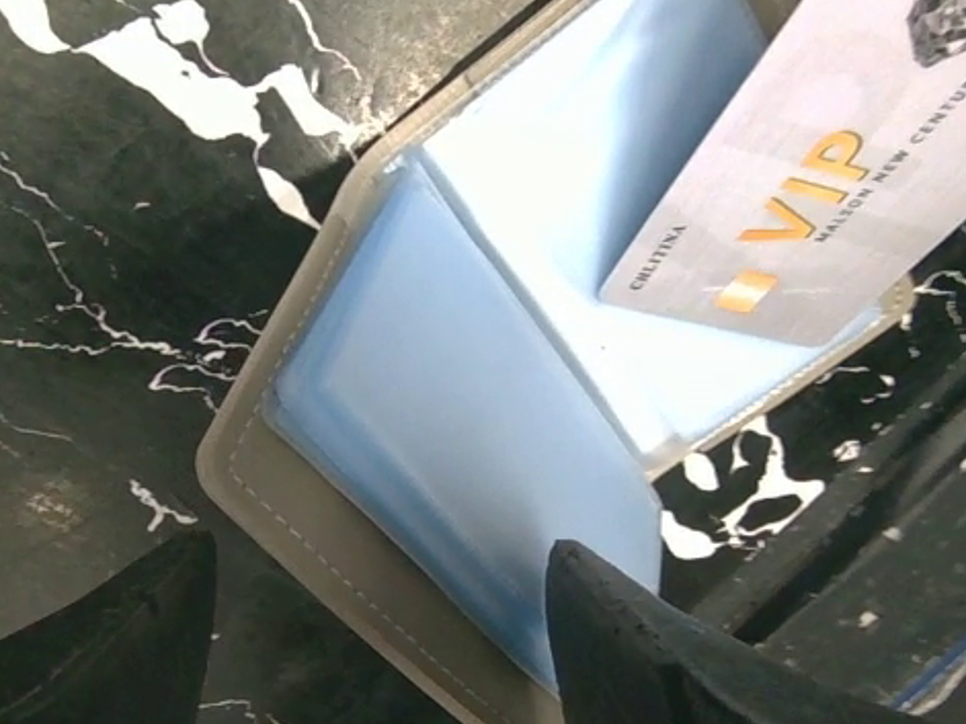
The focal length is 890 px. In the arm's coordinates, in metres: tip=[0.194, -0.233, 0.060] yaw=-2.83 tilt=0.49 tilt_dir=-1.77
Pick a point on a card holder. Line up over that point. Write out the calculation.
Card holder: pixel (460, 409)
Spot straight below the gripper: (373, 552)
Error right in the picture ≈ 0.014 m
Error up in the picture ≈ 0.025 m
Picture right, in the arm's axes = (cos(yaw), sin(yaw)) = (cos(-2.83), sin(-2.83)) = (-0.952, -0.307)
Picture up, in the arm's axes = (-sin(yaw), cos(yaw)) = (0.307, -0.952)
Move = error right · picture right + error up · picture up = 0.014 · (-0.952, -0.307) + 0.025 · (0.307, -0.952) = (-0.006, -0.028) m
New position = tip + move = (0.194, -0.233) + (-0.006, -0.028) = (0.188, -0.261) m
Length of the move = √((-0.006)² + (-0.028)²) = 0.029 m
Lined up before the move (within 0.02 m)? 0.029 ≥ 0.02, so no
